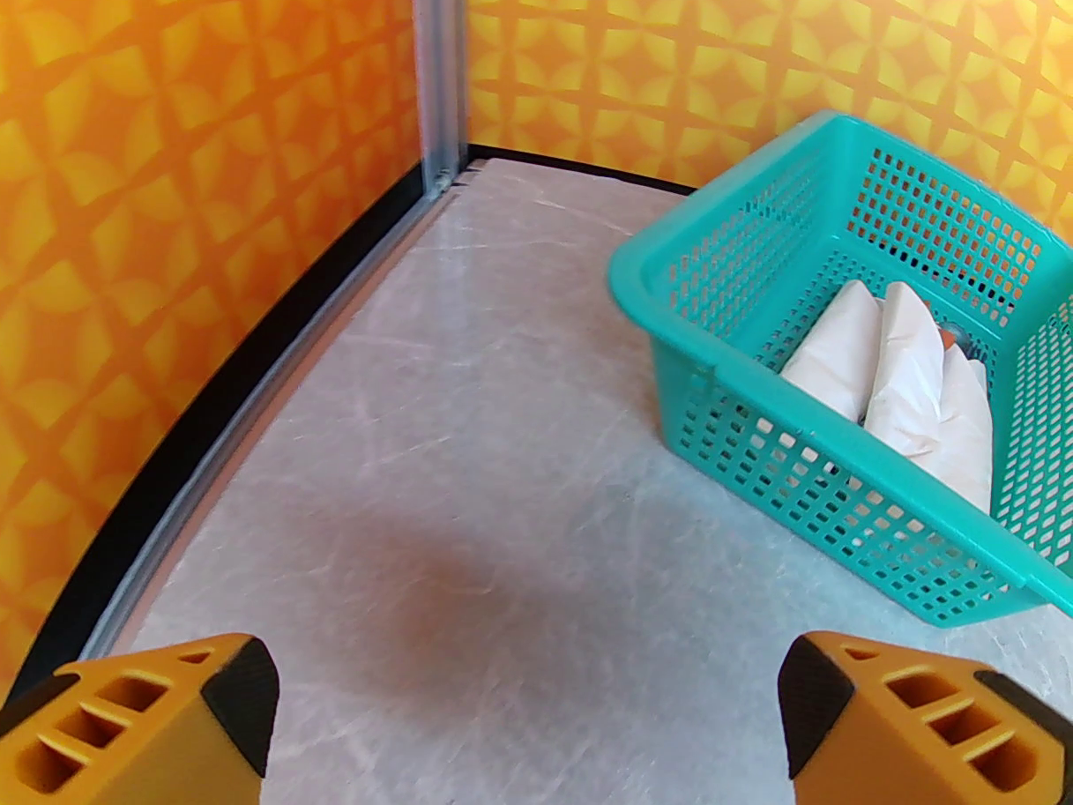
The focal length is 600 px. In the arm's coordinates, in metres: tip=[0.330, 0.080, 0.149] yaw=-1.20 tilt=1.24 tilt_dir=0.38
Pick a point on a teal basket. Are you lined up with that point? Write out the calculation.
Teal basket: at (730, 279)
Going straight down, the gripper lands at: (488, 747)
Offset right in the image ≈ 0.132 m
Offset up in the image ≈ 0.214 m
Image right, in the arm's axes = (cos(yaw), sin(yaw)) = (cos(-1.20), sin(-1.20)) = (0.362, -0.932)
Image up, in the arm's axes = (-sin(yaw), cos(yaw)) = (0.932, 0.362)
Move = offset right × image right + offset up × image up = 0.132 × (0.362, -0.932) + 0.214 × (0.932, 0.362) = (0.247, -0.046) m
New position = tip + move = (0.330, 0.080) + (0.247, -0.046) = (0.577, 0.034) m
Distance to move = √(0.247² + (-0.046)²) = 0.251 m
Lined up (within 0.02 m)? 0.251 ≥ 0.02, so no
